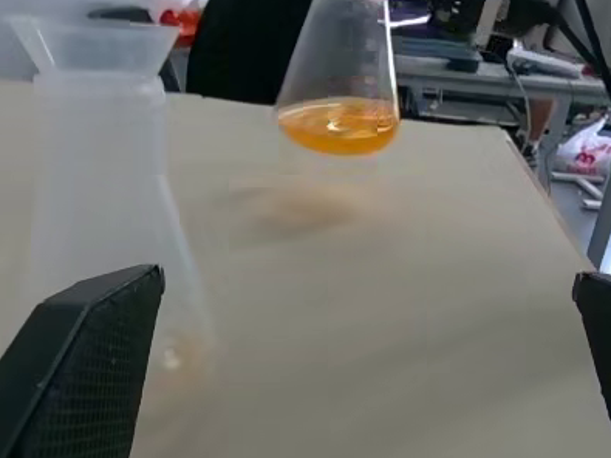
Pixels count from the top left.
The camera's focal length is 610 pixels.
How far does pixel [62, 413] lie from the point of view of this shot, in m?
about 0.065 m
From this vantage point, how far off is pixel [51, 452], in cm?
about 6.3 cm
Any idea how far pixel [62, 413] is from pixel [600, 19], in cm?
about 42.8 cm
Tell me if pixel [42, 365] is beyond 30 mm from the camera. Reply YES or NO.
YES
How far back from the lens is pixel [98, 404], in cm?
about 7.4 cm
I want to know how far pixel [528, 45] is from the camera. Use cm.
about 42.9 cm
